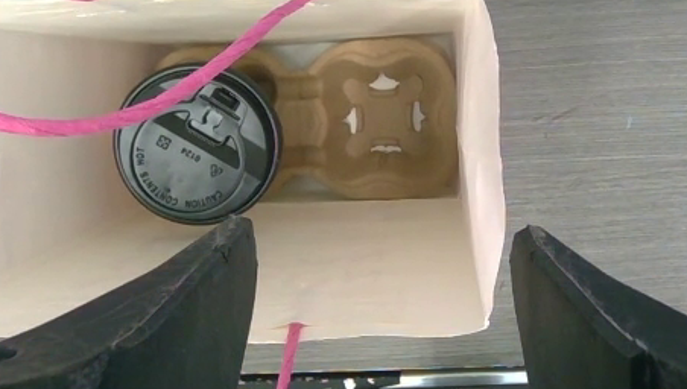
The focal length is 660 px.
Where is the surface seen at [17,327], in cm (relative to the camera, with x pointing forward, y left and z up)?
(25.7, 12.0, -4.9)

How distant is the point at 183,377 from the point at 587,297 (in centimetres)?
6.1

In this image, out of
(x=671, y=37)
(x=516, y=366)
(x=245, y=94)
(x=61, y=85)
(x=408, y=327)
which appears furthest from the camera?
(x=516, y=366)

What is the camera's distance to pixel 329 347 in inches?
20.08

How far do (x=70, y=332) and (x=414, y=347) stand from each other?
0.435m

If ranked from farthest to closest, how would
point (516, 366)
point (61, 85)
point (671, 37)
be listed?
1. point (516, 366)
2. point (671, 37)
3. point (61, 85)

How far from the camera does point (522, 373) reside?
0.497 metres

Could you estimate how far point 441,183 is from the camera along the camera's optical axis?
1.504 ft

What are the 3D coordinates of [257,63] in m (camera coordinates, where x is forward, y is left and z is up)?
(0.481, 0.062, 0.096)

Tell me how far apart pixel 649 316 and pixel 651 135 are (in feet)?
1.370

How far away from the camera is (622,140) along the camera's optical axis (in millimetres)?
461

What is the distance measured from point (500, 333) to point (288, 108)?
0.230 meters

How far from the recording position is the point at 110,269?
0.322 meters

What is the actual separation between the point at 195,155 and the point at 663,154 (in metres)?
0.327

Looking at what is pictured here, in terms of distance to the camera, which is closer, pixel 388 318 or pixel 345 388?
pixel 388 318

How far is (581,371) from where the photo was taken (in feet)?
0.306

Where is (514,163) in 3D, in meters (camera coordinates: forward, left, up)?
(0.473, -0.126, 0.023)

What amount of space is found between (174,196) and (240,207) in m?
0.036

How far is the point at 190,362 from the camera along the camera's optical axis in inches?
4.10

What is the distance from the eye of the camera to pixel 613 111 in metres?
0.459

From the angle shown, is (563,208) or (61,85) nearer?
(61,85)

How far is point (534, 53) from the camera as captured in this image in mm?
461
